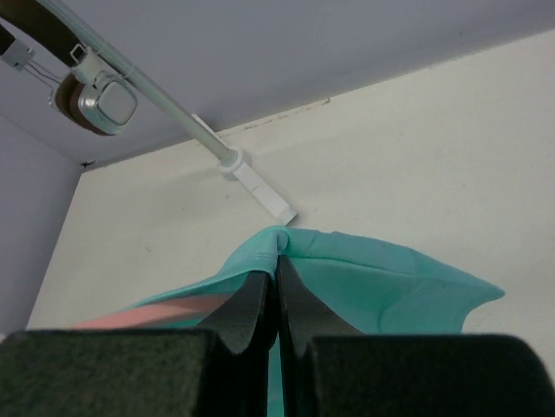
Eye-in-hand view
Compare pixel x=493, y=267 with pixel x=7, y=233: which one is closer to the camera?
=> Pixel x=493, y=267.
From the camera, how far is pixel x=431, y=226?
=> 480 mm.
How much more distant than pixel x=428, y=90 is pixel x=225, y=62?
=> 93 mm.
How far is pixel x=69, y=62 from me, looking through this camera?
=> 396 mm.
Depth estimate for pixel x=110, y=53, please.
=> 461 mm.
